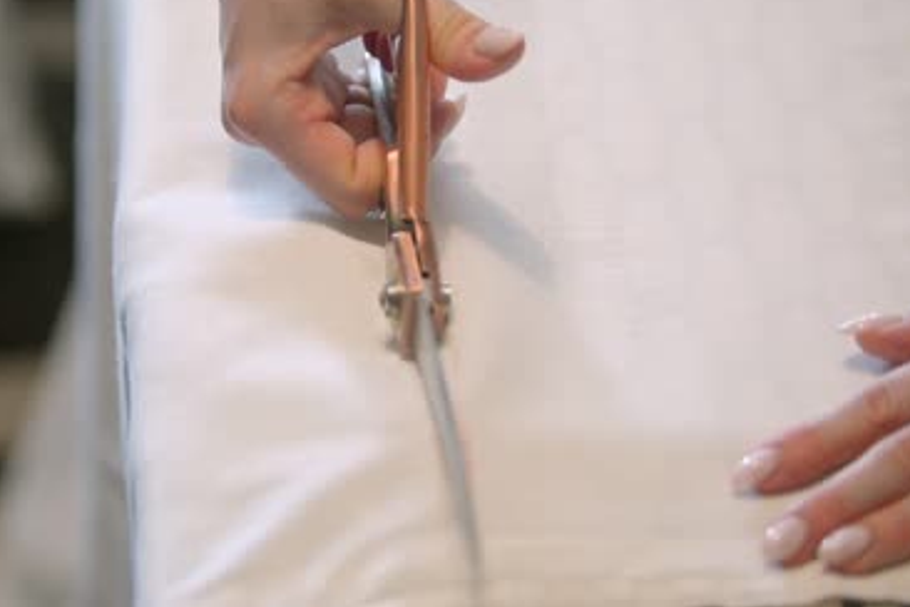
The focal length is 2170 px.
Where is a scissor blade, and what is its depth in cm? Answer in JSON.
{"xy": [448, 434], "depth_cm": 69.9}
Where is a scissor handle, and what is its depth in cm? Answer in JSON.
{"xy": [413, 75], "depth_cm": 72.3}
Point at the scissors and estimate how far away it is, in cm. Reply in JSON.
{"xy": [411, 225], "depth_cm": 72.1}
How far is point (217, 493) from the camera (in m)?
0.696
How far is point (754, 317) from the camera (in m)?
0.741
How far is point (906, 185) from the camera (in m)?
0.775
